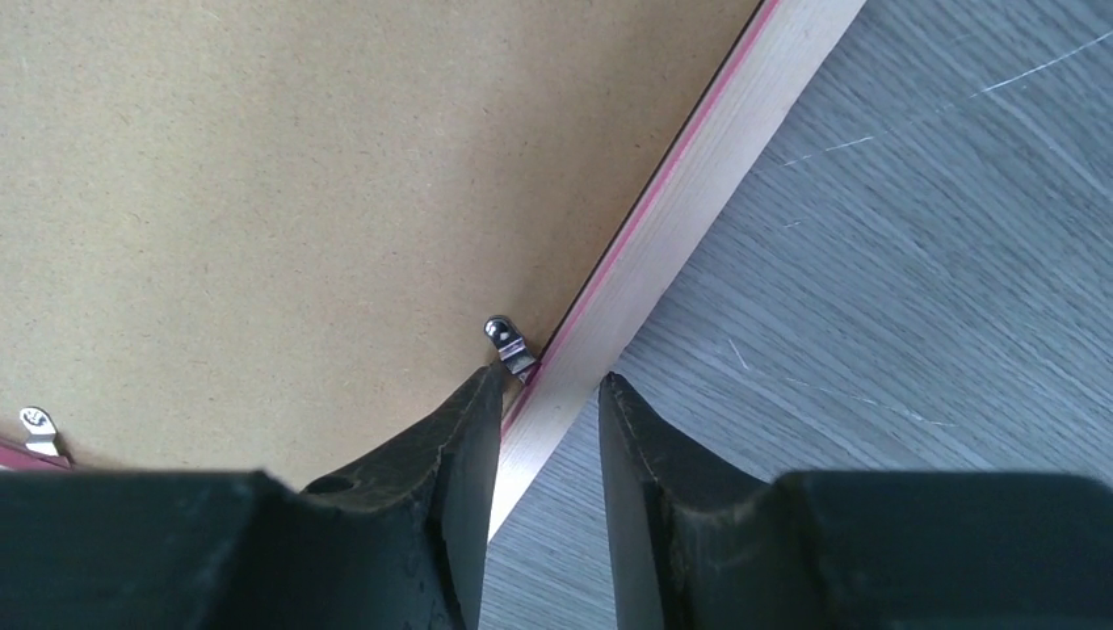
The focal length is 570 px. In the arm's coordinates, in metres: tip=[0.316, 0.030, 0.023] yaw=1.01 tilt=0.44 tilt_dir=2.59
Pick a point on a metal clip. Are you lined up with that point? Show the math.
Metal clip: pixel (505, 339)
Going straight down, the gripper lands at: (548, 381)
Error right in the picture ~ -0.011 m
Error up in the picture ~ 0.011 m
Picture right, in the arm's axes = (cos(yaw), sin(yaw)) = (cos(1.01), sin(1.01)) = (0.532, 0.847)
Picture up, in the arm's axes = (-sin(yaw), cos(yaw)) = (-0.847, 0.532)
Move = error right * picture right + error up * picture up = -0.011 * (0.532, 0.847) + 0.011 * (-0.847, 0.532) = (-0.015, -0.003) m
Target = tip + move = (0.316, 0.030) + (-0.015, -0.003) = (0.301, 0.027) m
Distance to move = sqrt((-0.015)**2 + (-0.003)**2) = 0.015 m
Lined up (within 0.02 m)? 0.015 < 0.02, so yes
